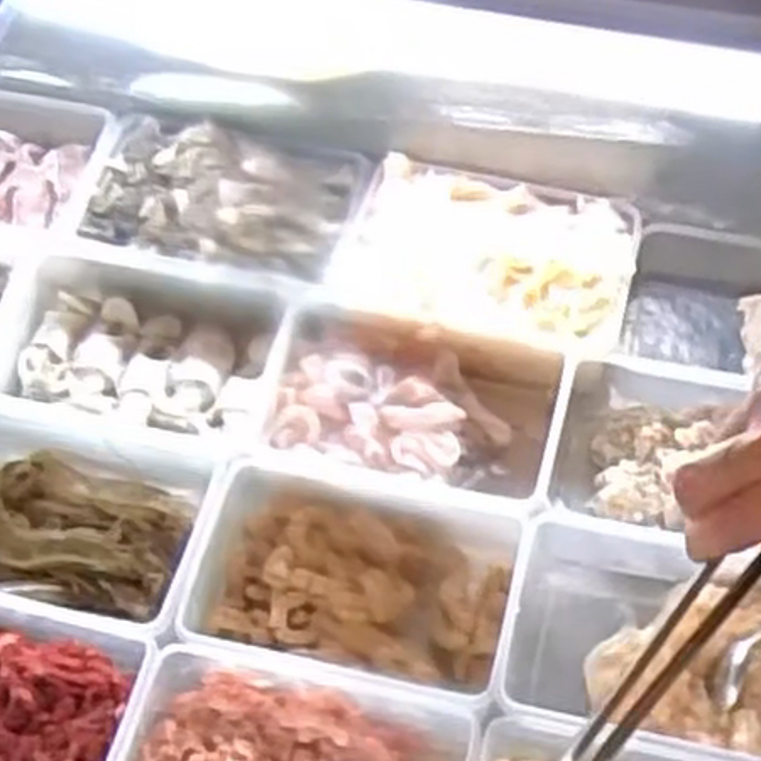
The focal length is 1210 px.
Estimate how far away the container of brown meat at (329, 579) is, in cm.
71.7
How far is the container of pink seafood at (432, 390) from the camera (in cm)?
79.2
